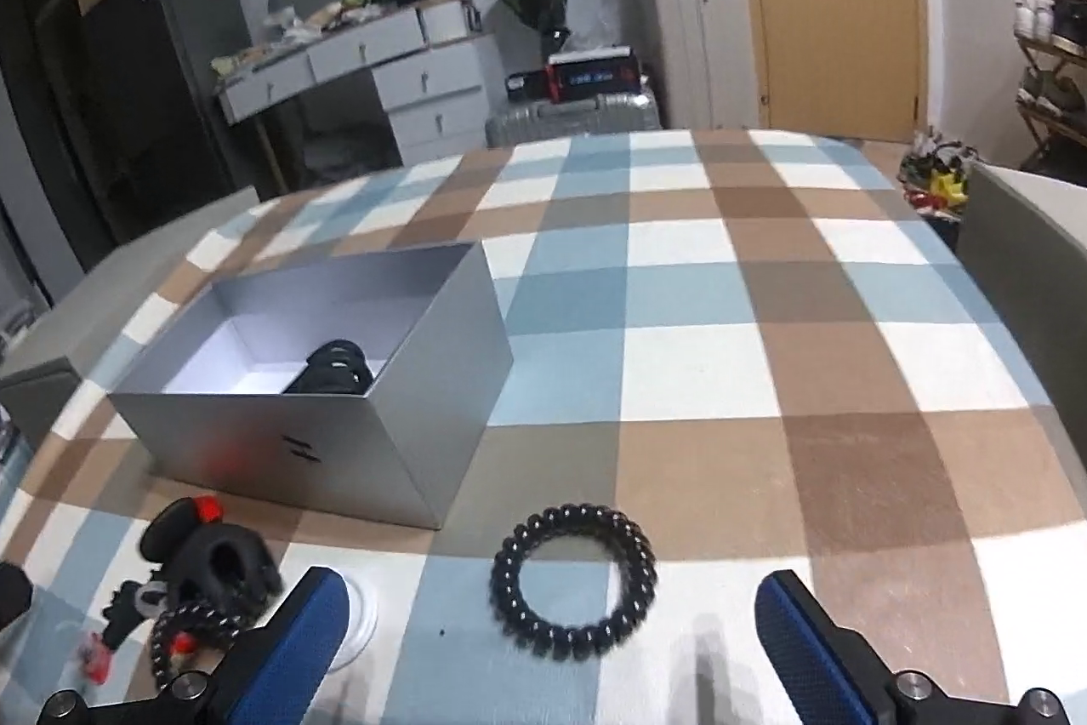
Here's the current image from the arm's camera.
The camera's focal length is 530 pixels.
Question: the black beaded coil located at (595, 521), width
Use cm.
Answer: 5 cm.

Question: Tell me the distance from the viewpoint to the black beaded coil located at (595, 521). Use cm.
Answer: 17 cm.

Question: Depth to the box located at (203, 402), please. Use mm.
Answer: 165 mm.

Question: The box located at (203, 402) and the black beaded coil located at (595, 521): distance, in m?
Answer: 0.15 m.

